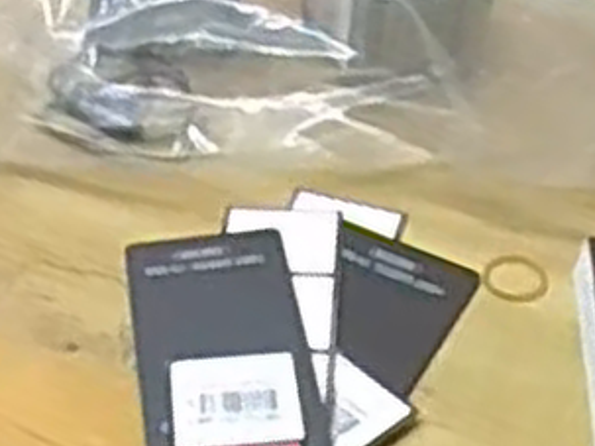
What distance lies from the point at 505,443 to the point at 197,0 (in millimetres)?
181

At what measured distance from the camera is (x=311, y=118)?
0.454 m

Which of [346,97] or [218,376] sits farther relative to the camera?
[346,97]

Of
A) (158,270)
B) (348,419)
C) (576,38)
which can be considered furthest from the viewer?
(576,38)

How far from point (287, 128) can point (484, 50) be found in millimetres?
91

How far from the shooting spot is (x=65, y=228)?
0.438 m

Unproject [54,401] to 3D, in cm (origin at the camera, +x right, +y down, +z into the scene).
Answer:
(-6.8, 5.0, 38.5)

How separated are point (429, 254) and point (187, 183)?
8.1 centimetres

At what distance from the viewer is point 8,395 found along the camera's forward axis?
0.386 meters

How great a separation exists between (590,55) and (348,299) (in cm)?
14.5

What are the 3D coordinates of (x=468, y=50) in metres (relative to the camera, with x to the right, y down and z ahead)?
(0.060, -0.061, 0.501)

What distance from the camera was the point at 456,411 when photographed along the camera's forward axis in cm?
39.5

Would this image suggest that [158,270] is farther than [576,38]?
No

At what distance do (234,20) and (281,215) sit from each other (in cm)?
6.7

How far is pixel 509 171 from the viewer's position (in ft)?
1.562

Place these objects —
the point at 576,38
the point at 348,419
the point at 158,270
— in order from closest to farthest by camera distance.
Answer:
the point at 348,419 < the point at 158,270 < the point at 576,38

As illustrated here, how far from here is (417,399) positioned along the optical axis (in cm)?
39.6

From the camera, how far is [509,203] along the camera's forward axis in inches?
18.38

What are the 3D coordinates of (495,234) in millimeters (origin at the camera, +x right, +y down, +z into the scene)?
(63, 4, 454)

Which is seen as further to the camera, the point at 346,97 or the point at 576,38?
the point at 576,38

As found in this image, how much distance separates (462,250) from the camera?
1.464 ft

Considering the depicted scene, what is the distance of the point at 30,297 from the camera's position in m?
0.414

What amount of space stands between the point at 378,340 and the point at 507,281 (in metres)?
0.052
